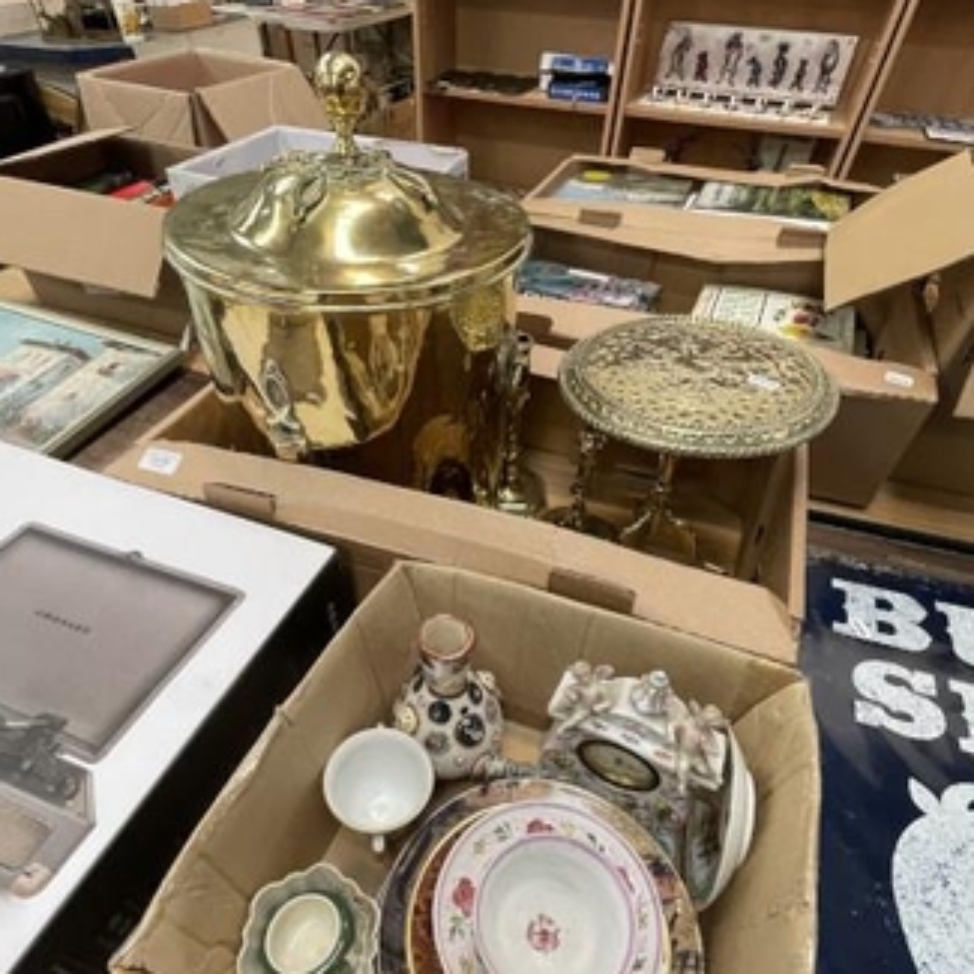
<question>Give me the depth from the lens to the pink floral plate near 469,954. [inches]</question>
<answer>23.8 inches</answer>
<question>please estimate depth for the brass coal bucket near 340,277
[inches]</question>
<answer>26.4 inches</answer>
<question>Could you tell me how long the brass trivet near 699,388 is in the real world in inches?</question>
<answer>10.1 inches</answer>
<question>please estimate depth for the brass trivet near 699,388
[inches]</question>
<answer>32.5 inches</answer>
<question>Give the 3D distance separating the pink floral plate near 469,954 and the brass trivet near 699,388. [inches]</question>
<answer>21.1 inches</answer>
